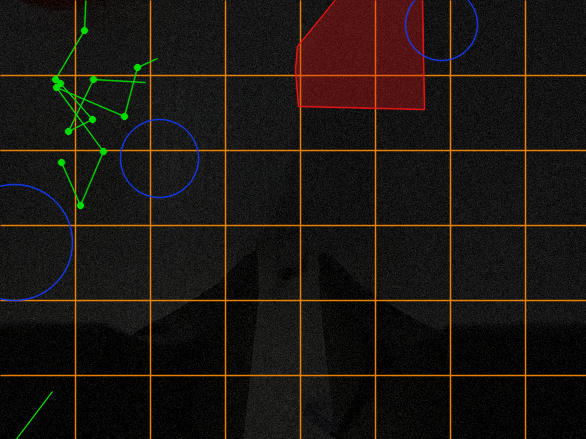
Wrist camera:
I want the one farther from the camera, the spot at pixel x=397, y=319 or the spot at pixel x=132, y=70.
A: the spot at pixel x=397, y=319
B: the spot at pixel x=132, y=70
B
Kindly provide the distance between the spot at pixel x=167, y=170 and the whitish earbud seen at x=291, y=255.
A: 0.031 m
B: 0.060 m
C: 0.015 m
B
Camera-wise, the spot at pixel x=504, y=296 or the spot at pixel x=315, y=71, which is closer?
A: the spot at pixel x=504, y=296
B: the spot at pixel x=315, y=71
B
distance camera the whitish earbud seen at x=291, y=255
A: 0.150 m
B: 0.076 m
A
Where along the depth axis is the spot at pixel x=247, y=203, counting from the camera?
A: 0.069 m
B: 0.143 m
B
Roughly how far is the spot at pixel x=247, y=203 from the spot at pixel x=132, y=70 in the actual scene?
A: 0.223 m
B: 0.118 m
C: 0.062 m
C
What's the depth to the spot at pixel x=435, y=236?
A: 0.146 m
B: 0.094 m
A
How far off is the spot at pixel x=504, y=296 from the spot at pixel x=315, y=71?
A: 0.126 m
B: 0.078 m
A
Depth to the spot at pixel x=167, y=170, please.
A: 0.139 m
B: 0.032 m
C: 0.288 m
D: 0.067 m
A
